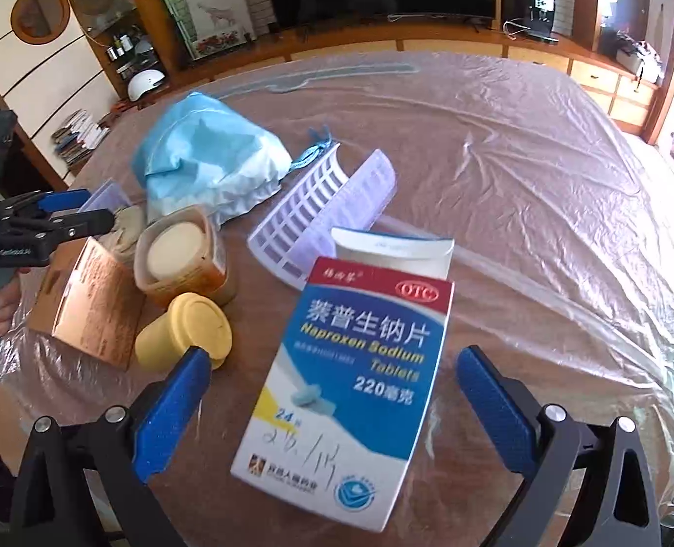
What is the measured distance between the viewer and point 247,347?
0.14m

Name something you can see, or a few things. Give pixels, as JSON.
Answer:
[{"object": "medicine box", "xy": [351, 389]}]

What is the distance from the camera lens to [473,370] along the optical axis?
0.321 ft

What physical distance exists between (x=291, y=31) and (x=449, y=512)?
1.97 m

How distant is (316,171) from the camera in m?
0.14

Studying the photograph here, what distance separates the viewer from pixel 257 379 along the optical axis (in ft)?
0.42

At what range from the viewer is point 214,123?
6.43 inches

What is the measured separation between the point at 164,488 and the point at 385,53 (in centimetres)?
44.3

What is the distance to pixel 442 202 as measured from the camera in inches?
6.38

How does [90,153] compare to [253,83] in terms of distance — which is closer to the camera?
[253,83]

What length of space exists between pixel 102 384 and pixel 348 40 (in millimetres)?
1606

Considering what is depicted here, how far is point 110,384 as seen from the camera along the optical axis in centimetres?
13.9

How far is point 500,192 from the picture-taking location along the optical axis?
16.0 centimetres

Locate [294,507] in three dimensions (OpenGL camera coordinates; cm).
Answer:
(-1.8, -9.8, -9.7)

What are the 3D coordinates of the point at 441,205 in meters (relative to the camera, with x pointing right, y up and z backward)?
(0.060, 0.039, -0.161)

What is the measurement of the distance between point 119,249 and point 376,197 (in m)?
0.17

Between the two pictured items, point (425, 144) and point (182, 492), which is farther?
point (425, 144)

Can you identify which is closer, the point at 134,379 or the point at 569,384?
the point at 569,384
